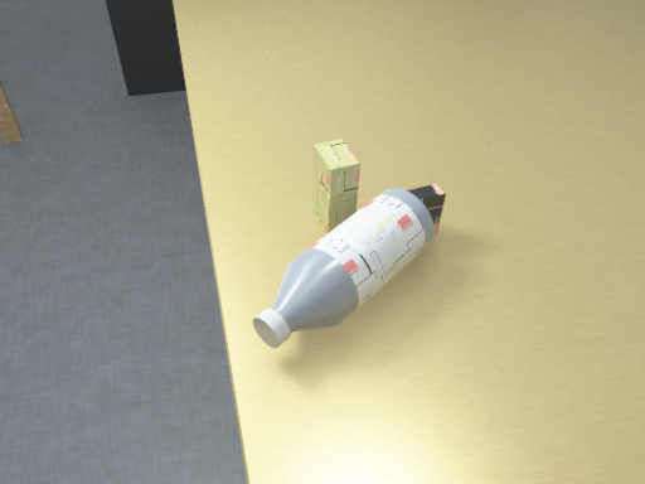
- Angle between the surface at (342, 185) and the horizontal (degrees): 90 degrees
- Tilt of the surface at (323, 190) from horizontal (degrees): 90 degrees
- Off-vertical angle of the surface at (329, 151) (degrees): 89 degrees
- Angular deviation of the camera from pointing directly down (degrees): 45 degrees
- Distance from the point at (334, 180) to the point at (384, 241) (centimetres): 8.2 cm
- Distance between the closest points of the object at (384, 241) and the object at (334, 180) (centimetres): 1.4 cm
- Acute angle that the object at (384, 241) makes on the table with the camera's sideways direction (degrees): 48 degrees
